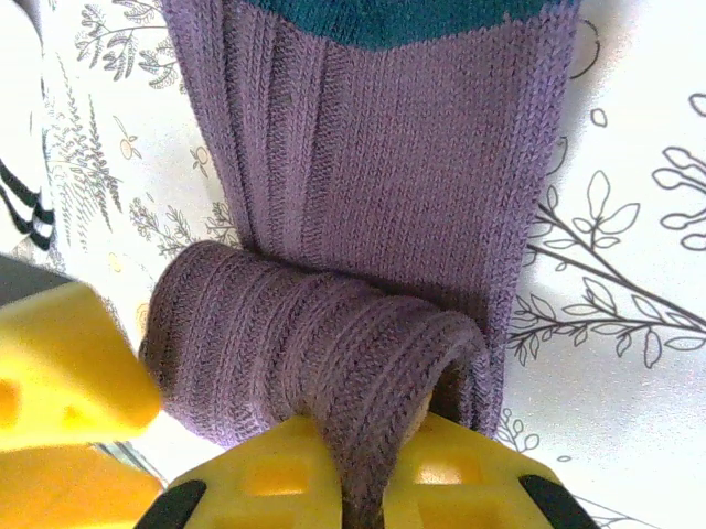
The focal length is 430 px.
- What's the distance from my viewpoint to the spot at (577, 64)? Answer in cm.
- ~6.7 cm
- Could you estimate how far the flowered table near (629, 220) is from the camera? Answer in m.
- ~0.070 m
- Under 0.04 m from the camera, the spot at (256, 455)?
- no
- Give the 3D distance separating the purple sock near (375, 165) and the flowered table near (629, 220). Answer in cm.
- ~4.6 cm
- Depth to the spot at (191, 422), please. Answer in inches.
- ~4.0 in
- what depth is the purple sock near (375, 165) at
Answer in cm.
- ~8.6 cm
